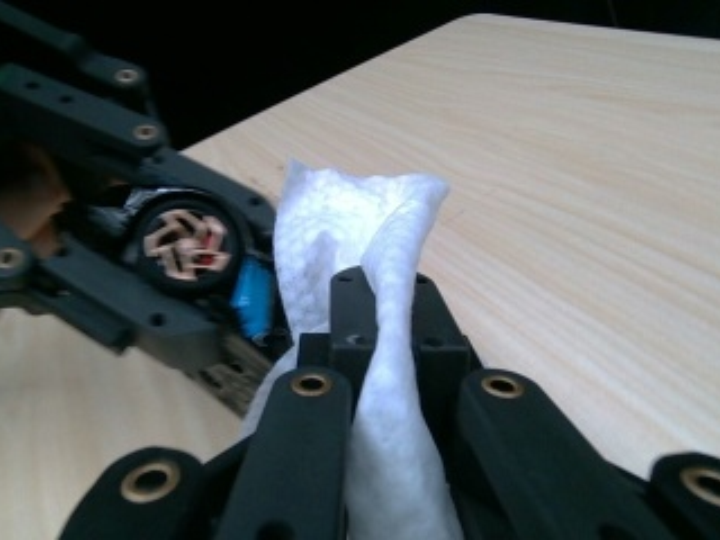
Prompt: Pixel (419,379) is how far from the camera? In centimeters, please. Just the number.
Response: 7.9

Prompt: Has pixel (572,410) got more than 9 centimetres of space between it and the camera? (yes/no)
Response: yes

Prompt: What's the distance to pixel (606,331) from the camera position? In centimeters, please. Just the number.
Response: 21.1

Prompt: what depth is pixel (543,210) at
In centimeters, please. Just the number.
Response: 27.7

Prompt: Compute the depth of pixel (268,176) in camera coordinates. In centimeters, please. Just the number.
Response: 37.0

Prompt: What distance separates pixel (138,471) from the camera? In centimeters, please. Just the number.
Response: 5.3

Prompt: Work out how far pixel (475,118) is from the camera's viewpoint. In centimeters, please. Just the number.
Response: 37.0

